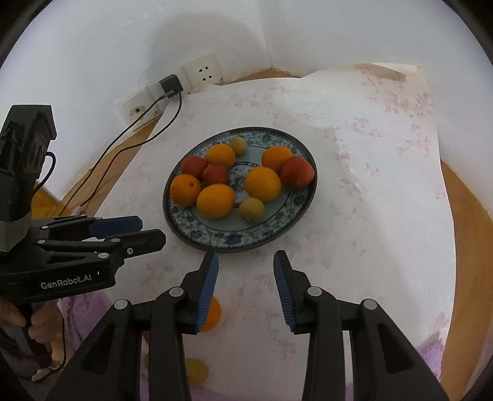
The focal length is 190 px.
In this gripper camera view, is the small yellow fruit at x=252, y=209 narrow enough to fit between fingers that open to 4 centimeters? Return a boolean. True
What displacement of the blue-patterned plate at x=228, y=234, in camera-frame left/right, up/down and forward/back, would make it coincide with the orange fruit at x=185, y=188? Left by 4.6 centimeters, up by 4.5 centimeters, forward by 1.0 centimeters.
To move the orange fruit at x=185, y=188 onto the spot where the small yellow fruit at x=252, y=209 is, which way and how far in camera left/right, up/down and forward/back? Right by 6.9 centimeters, down by 2.1 centimeters, back by 2.2 centimeters.
